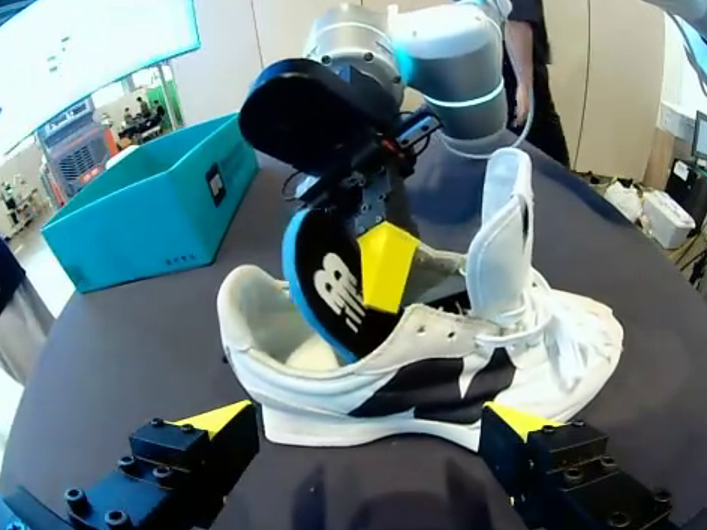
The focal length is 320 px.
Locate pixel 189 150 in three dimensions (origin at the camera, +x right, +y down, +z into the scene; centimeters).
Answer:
(-38.1, -27.0, 63.2)

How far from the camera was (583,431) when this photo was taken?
0.186 feet

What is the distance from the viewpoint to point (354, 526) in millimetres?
149

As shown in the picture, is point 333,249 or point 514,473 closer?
point 514,473

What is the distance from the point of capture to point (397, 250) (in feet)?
0.49

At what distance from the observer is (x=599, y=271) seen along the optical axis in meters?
0.29

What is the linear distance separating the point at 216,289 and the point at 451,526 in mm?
337

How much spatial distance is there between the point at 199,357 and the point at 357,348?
206 millimetres

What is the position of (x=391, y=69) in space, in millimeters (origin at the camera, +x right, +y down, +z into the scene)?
(30, -165, 229)

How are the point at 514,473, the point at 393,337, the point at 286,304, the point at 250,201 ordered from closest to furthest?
the point at 514,473 < the point at 393,337 < the point at 286,304 < the point at 250,201

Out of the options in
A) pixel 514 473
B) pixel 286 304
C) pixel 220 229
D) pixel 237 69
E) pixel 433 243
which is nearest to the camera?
pixel 514 473

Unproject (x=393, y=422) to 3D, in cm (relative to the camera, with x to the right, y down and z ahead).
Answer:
(2.4, 9.9, 18.0)

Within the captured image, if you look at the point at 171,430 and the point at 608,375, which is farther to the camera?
the point at 608,375

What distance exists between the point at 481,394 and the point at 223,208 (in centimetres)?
43.4

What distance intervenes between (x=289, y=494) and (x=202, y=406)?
112 mm

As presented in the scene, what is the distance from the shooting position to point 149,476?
52mm

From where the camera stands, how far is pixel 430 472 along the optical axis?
0.17 metres

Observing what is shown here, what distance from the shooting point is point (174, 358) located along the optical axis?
277 millimetres

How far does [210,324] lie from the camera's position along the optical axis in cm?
30.9

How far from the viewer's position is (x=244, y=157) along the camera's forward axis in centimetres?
57.6

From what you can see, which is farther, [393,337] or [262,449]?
[262,449]

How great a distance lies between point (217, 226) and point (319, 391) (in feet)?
1.13

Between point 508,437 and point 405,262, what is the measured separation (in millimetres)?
95
